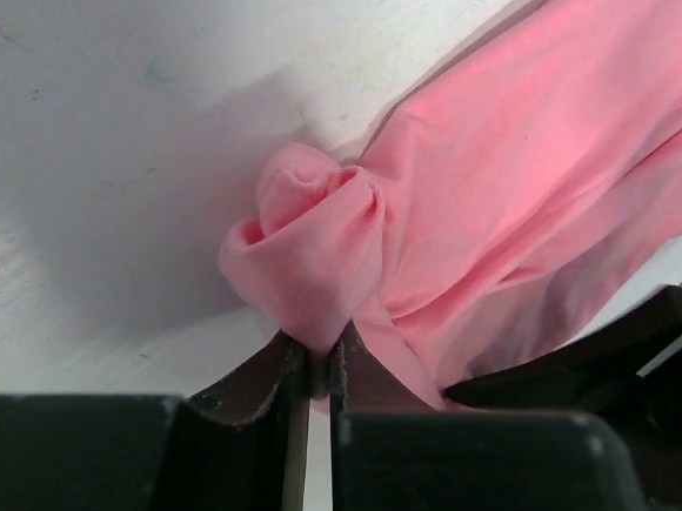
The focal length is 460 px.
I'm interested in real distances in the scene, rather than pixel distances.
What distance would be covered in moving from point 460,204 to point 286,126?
0.078 m

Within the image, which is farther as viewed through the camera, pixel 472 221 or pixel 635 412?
pixel 635 412

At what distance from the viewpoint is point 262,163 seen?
0.128 meters

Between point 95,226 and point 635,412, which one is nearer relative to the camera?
point 95,226

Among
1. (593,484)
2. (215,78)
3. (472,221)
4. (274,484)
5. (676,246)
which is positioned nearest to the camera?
(593,484)

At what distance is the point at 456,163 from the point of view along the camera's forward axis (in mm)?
165

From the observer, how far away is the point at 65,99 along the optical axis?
0.316ft

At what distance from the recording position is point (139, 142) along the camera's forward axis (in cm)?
10.8

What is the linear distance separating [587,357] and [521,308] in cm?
4.2

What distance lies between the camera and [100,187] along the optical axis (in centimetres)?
10.9

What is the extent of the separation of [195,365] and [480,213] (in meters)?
0.120

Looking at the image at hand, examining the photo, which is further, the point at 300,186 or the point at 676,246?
the point at 676,246

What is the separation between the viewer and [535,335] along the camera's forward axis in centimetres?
27.0

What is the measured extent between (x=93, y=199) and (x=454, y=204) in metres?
0.119

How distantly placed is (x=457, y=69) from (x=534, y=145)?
0.058 meters

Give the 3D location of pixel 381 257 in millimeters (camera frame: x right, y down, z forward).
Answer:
(13, 1, 150)

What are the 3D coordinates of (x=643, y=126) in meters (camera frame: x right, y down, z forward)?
(0.145, -0.062, 0.218)

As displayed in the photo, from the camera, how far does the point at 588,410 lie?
9.55 inches

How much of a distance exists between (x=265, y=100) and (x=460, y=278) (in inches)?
4.71

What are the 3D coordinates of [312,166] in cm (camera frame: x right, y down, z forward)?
(-0.8, -2.5, 13.0)

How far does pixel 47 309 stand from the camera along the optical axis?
0.116 m

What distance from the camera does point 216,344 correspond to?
15.2 centimetres

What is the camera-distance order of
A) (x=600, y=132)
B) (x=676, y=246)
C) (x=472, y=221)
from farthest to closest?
(x=676, y=246) → (x=600, y=132) → (x=472, y=221)
